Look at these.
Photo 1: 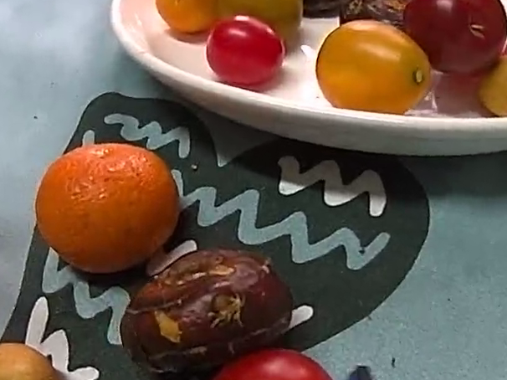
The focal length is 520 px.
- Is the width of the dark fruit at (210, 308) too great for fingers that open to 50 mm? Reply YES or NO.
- NO.
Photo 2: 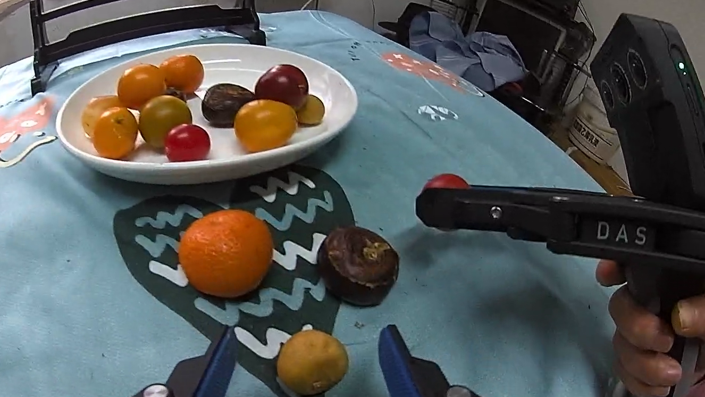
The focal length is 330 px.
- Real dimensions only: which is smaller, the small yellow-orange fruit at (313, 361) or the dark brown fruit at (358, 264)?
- The small yellow-orange fruit.
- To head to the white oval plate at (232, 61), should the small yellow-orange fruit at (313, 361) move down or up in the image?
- Up.
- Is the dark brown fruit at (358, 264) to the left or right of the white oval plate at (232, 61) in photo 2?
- Right.
